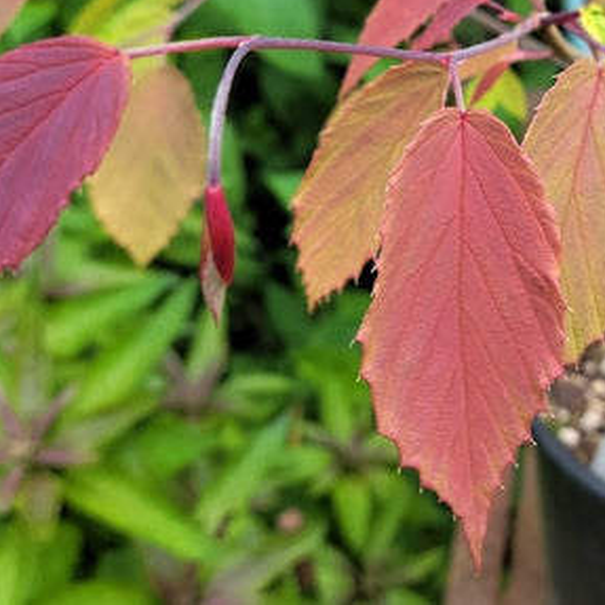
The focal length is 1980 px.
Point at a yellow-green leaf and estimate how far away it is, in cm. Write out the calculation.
Pixel: (593, 188)
Opposite edges: (591, 62), (593, 340)
Size in pixels = √((593 - 591)² + (340 - 62)²) = 278 px
Actual size ≈ 7.7 cm
Distance = focal length × actual size / size in pixels = 1980 × 7.7 / 278 = 54.8 cm
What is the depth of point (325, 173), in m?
0.567
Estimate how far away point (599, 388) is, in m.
0.822
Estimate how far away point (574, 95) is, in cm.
55.2
